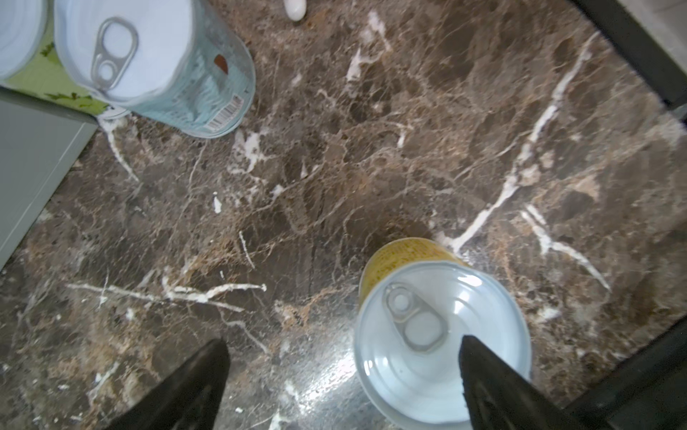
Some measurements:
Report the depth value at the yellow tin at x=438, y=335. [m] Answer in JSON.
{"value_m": 0.105}

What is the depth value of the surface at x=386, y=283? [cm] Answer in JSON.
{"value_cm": 10.7}

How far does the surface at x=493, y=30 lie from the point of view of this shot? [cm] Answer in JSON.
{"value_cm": 15.1}

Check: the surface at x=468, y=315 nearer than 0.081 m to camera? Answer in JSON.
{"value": false}

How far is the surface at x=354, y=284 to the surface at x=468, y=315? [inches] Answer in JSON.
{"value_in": 3.2}

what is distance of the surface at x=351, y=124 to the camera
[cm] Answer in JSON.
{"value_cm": 16.5}

